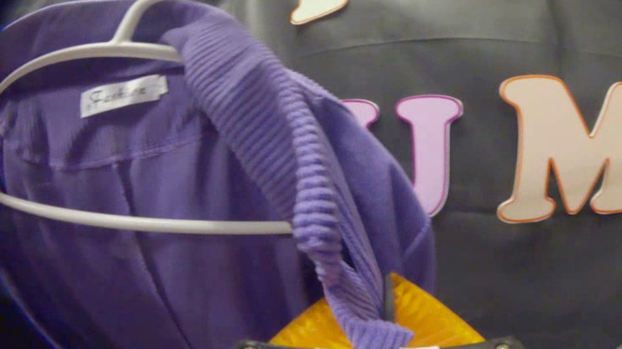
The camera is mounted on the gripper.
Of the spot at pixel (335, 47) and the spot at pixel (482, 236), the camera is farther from the spot at pixel (335, 47).
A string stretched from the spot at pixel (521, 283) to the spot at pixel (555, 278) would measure 7.8 cm.
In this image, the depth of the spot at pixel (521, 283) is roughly 37.1 cm.
